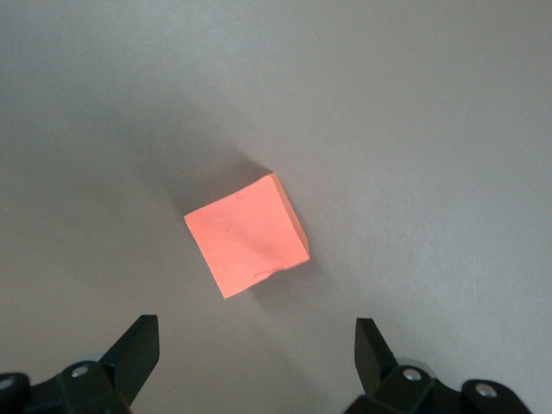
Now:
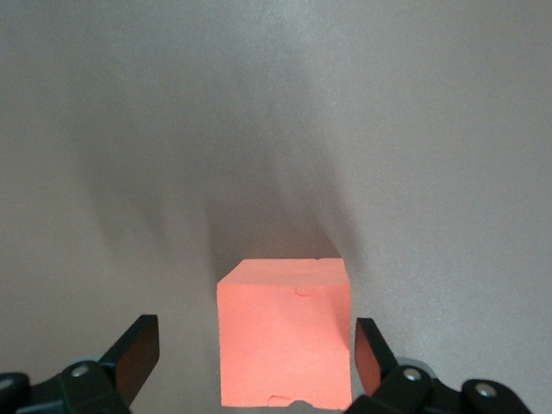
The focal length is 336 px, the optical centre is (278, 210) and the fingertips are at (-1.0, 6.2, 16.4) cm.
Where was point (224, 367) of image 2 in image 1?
[214, 271]
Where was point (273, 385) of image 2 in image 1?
[253, 268]
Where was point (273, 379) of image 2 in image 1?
[251, 263]
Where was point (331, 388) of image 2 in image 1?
[292, 251]
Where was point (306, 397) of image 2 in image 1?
[278, 264]
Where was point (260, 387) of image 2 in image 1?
[245, 273]
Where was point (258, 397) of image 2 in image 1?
[245, 280]
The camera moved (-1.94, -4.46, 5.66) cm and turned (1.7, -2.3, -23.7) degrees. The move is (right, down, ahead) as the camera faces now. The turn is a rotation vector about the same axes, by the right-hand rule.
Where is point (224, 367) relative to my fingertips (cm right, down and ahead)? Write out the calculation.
Same point in image 1: (214, 271)
Lens distortion: small
Corrected for the turn = (214, 271) rotated by (-1.7, 2.3, 23.7) degrees = (206, 252)
Disparity in y = 252 - 367 = -115 px
Pixels from centre = 252 - 210 = 42 px
Depth = (focal length * move down - pixels from centre * move ahead) / disparity = (336 * (-4.46) - 42 * 5.66) / (-115) = (-1498.56 - 237.72) / (-115) = -1736.28 / (-115) = 15.1 cm
Right of the camera = (x - centre x) * depth / focal length = (224 - 278) * 15.1 / 336 = -2.4 cm
Down from the camera = (y - centre y) * depth / focal length = (367 - 210) * 15.1 / 336 = 7.1 cm
From the fingertips = (right, down, depth) - fingertips = (-2.4, 7.1, 15.1) - (-1.0, 6.2, 16.4) = (-1.4, 0.9, -1.3) cm
Between the fingers? yes
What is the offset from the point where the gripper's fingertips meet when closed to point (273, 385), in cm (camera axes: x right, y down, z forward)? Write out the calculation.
Same point in image 1: (253, 268)
Lens distortion: small
Corrected for the turn = (253, 268) rotated by (-1.7, 2.3, 23.7) degrees = (243, 266)
Disparity in y = 266 - 385 = -119 px
Pixels from centre = 266 - 210 = 56 px
Depth = (focal length * move down - pixels from centre * move ahead) / disparity = (336 * (-4.46) - 56 * 5.66) / (-119) = (-1498.56 - 316.96) / (-119) = -1815.52 / (-119) = 15.3 cm
Right of the camera = (x - centre x) * depth / focal length = (273 - 278) * 15.3 / 336 = -0.2 cm
Down from the camera = (y - centre y) * depth / focal length = (385 - 210) * 15.3 / 336 = 8.0 cm
From the fingertips = (right, down, depth) - fingertips = (-0.2, 8.0, 15.3) - (-1.0, 6.2, 16.4) = (0.8, 1.8, -1.1) cm
Between the fingers? maybe
